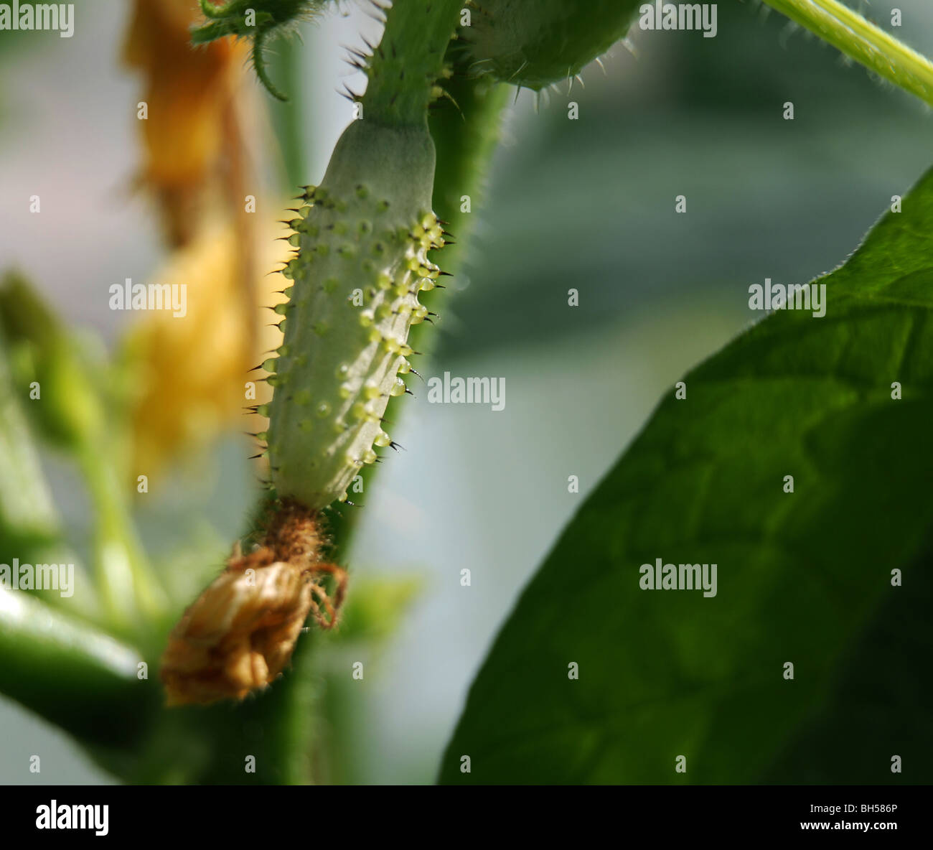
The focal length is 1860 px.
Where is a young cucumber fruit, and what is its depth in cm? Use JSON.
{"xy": [351, 308], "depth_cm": 21.2}
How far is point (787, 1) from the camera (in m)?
0.228
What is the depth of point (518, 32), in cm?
22.0
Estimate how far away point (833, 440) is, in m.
0.239
